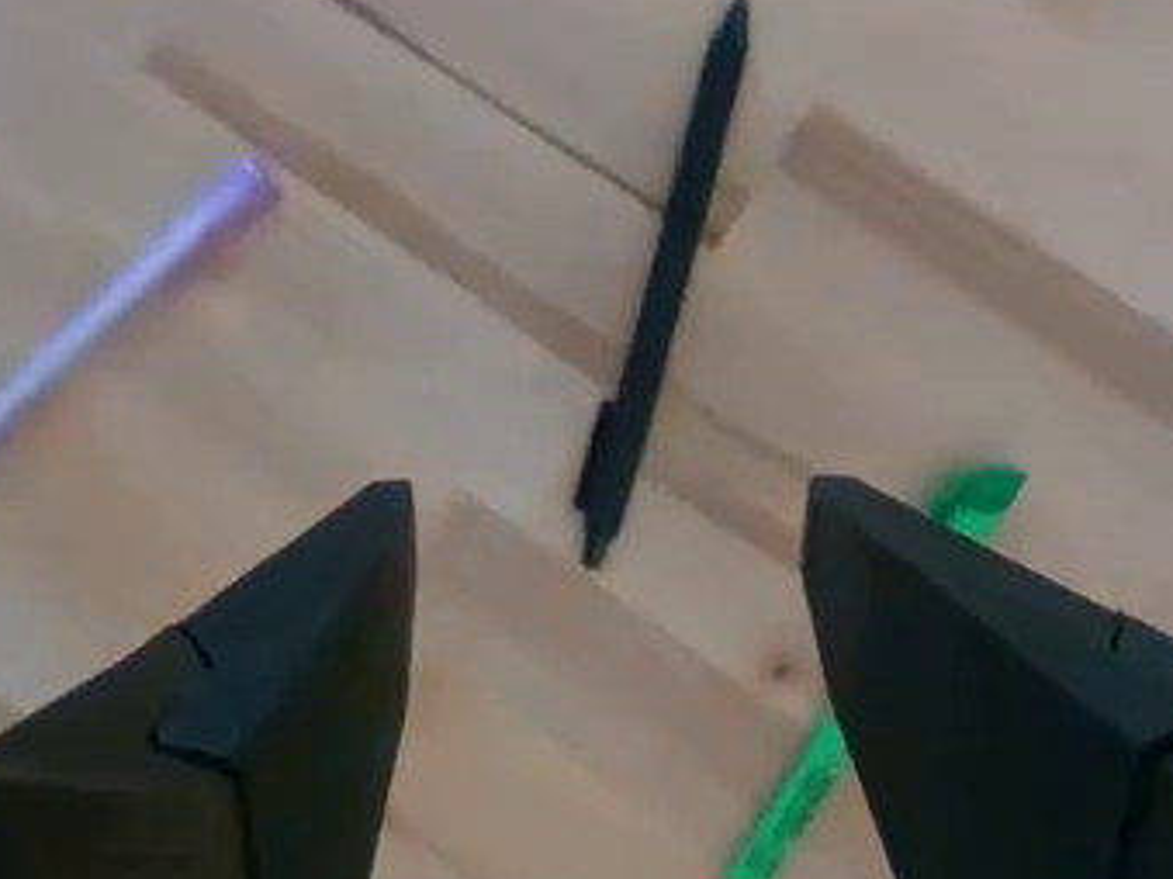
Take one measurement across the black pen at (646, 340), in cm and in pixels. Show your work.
Real size ≈ 14.5 cm
Edges: (583, 563), (743, 1)
Size in pixels = √((743 - 583)² + (563 - 1)²) = 584 px
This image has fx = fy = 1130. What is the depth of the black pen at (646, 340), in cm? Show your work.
Distance from the camera = focal length × real size / size in pixels = 1130 × 14.5 / 584 = 28.1 cm
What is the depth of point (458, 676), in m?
0.302
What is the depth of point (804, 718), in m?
0.286
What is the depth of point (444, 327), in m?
0.294
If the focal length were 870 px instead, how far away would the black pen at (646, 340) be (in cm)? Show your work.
Distance from the camera = focal length × real size / size in pixels = 870 × 14.5 / 584 = 21.6 cm
